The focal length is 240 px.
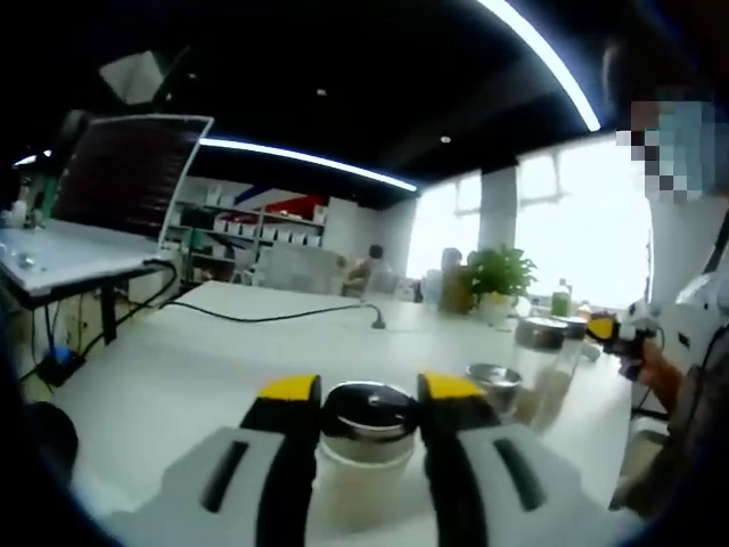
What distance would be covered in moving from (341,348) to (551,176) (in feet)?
9.848

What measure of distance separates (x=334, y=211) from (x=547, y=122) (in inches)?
184.76

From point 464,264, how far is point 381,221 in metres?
5.015

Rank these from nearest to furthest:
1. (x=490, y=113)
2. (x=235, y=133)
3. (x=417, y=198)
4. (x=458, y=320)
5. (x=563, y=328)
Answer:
1. (x=563, y=328)
2. (x=458, y=320)
3. (x=490, y=113)
4. (x=235, y=133)
5. (x=417, y=198)

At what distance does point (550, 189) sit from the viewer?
2069mm

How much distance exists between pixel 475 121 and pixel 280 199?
167.49 inches

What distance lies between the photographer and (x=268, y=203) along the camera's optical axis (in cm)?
482.7

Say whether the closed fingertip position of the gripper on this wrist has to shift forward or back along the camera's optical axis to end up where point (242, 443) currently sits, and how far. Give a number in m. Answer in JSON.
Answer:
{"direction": "back", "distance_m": 0.077}

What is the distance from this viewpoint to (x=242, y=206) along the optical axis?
4.566m

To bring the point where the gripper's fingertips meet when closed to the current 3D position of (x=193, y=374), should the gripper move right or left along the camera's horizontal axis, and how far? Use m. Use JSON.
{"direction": "left", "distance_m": 0.198}

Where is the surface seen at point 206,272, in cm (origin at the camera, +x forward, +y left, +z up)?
(399.7, 331.9, -5.0)

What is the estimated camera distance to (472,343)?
56.3 cm

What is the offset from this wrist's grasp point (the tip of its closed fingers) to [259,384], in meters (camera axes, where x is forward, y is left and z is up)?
(0.101, 0.123, -0.078)

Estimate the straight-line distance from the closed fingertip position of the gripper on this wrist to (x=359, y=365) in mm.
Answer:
244

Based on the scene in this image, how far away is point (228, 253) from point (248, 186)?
161.9 cm

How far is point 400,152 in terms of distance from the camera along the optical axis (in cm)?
356.5

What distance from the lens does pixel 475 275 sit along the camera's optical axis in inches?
41.35

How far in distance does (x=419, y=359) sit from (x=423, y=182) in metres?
4.555

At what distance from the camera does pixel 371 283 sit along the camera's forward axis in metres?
2.709

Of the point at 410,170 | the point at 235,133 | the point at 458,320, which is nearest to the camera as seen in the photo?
the point at 458,320

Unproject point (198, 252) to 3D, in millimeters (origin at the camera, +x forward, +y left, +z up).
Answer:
(3978, 3551, 372)

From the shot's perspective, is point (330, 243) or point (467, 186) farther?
point (330, 243)

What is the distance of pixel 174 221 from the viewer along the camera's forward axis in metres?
3.594

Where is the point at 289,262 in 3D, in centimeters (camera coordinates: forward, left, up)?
(150.3, 53.1, 5.1)

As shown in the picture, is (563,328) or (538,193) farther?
(538,193)

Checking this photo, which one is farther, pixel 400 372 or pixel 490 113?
pixel 490 113

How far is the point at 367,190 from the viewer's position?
221.67 inches
